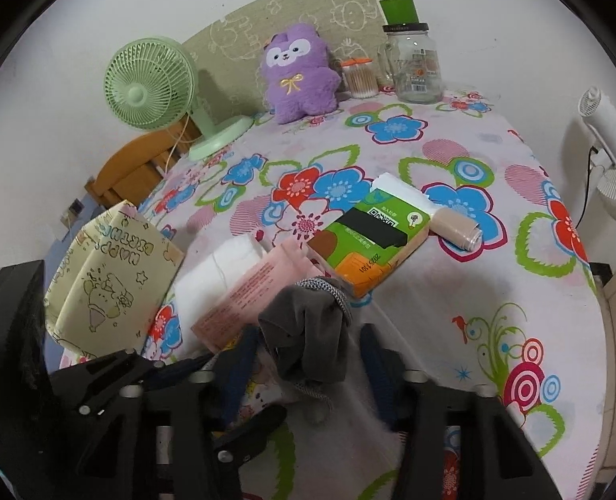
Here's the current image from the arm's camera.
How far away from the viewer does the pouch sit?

about 9.7 cm

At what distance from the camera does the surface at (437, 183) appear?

about 19.6 cm

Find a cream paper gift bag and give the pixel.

(114, 274)

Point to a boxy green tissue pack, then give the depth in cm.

(373, 242), 14.9 cm

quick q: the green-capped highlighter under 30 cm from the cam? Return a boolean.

There isn't a green-capped highlighter in this view.

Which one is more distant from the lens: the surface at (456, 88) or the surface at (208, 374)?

the surface at (456, 88)

